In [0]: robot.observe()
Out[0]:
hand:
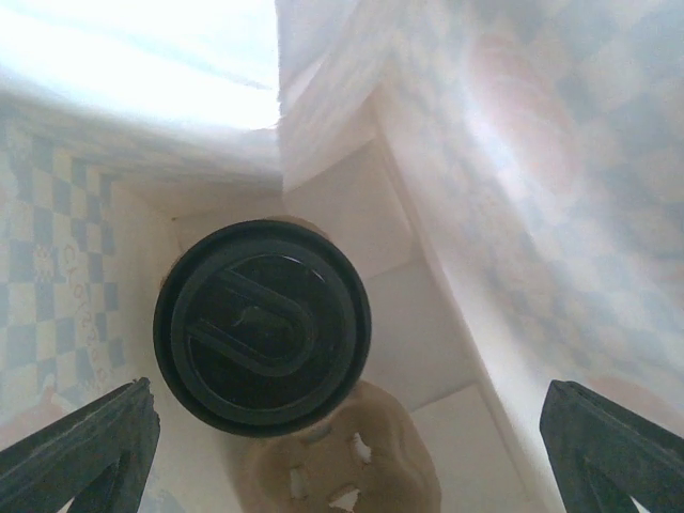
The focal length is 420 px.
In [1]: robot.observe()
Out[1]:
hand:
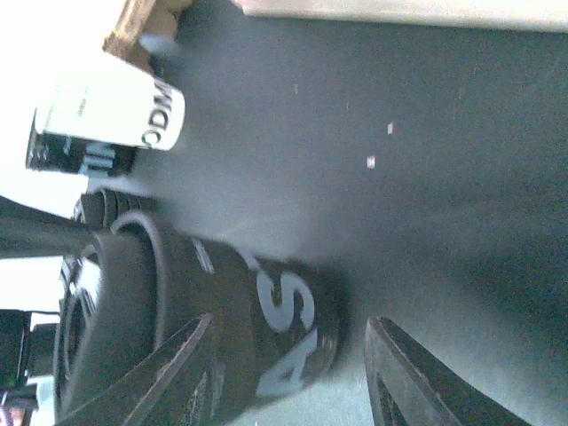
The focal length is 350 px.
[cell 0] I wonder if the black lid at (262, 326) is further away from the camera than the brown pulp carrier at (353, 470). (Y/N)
N
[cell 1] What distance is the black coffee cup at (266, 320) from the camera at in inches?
The camera is 5 inches from the black coffee cup at (266, 320).
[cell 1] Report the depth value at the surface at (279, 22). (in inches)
Maybe 9 inches.
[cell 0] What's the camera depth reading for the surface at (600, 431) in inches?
Roughly 3 inches from the viewpoint.
